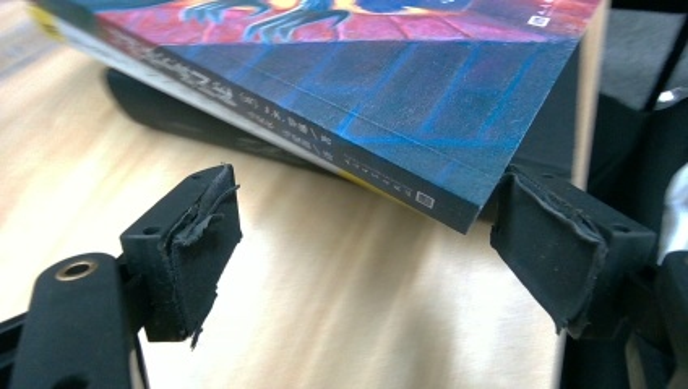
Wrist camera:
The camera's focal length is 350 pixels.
From the camera, how far is the spot at column 150, row 303? -> 7.3 centimeters
From the camera, how far is the spot at column 434, row 68? -> 11.6 centimeters
From the camera, how far is the spot at column 591, row 57? -> 20.5 centimeters
From the camera, how far is the spot at column 602, row 20? -> 22.4 centimeters
From the camera, how far is the spot at column 549, row 78? -> 12.3 centimeters
From the camera, how far is the spot at column 391, row 38? -> 12.9 centimeters
Can you estimate how far the spot at column 391, row 38 is from the spot at column 150, row 303? -> 11.4 centimeters
I'd like to know the distance between the spot at column 434, row 68 and the spot at column 602, row 20. -> 18.8 centimeters
